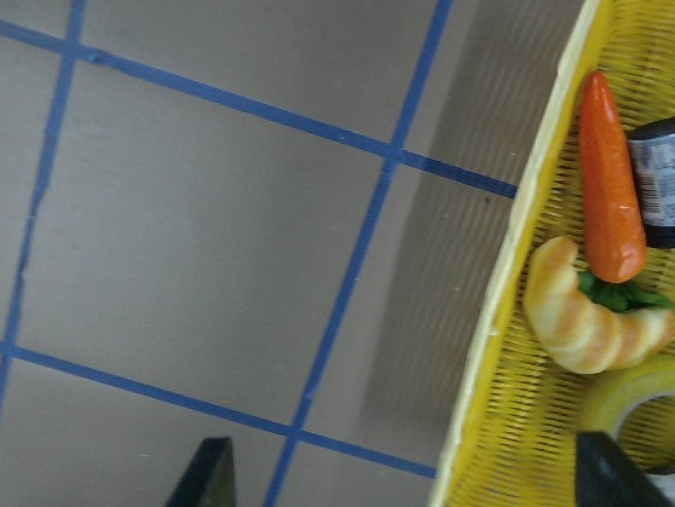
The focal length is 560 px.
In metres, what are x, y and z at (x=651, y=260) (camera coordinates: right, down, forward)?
(0.233, 0.005, 0.409)

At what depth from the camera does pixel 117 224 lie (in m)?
0.426

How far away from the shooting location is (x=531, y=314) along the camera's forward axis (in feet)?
1.299

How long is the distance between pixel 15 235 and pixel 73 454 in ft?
0.622

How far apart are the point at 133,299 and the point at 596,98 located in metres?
0.363

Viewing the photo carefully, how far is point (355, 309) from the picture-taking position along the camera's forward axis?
1.423 ft

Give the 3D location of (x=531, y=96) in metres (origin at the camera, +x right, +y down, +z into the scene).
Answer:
(0.135, -0.109, 0.385)

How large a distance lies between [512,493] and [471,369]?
129 millimetres

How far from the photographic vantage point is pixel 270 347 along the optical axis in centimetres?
44.6

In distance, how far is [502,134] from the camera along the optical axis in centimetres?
39.3

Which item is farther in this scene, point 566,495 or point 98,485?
point 98,485

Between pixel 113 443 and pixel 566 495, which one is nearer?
pixel 566 495

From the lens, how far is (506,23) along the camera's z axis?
37.3 centimetres

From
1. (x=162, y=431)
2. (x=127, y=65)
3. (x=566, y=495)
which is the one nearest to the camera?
(x=127, y=65)

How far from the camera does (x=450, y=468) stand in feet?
1.245

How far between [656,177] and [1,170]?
17.98 inches

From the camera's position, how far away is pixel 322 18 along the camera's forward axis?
37.9 centimetres
